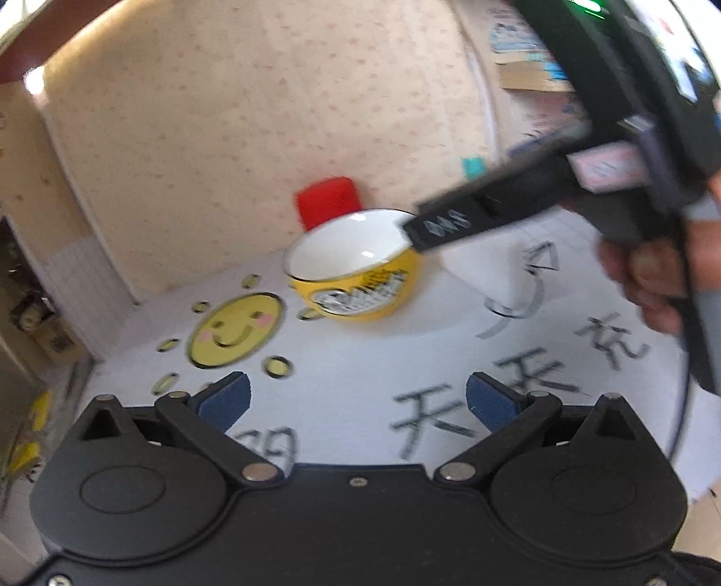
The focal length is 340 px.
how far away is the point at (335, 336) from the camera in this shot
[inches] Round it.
11 in
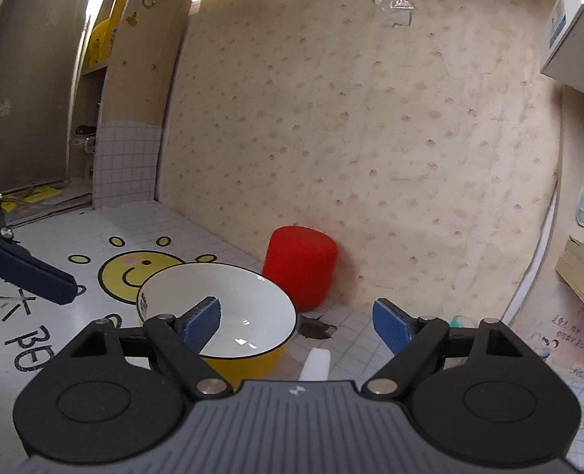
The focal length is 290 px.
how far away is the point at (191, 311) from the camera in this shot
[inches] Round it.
5 in
